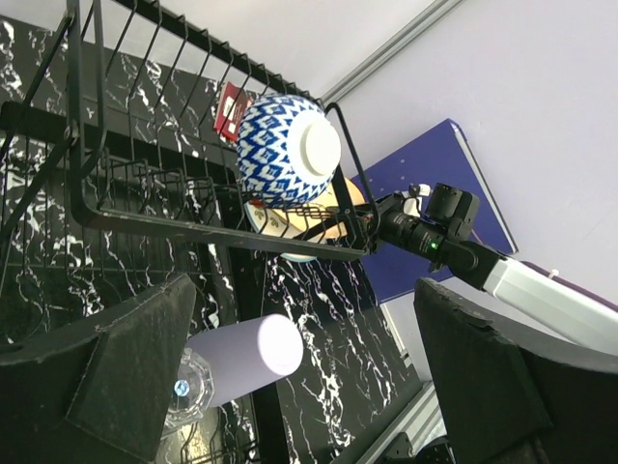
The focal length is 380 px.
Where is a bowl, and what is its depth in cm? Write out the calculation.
Pixel: (288, 147)
Opposite edges: (288, 96), (288, 204)
Apparent size = 204 - 96 = 108 px
Actual size: about 10.0 cm
Depth = focal length * actual size / apparent size = 380 * 10.0 / 108 = 35.2 cm
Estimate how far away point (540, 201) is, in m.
0.71
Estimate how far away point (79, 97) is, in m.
0.21
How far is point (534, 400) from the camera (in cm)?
7.2
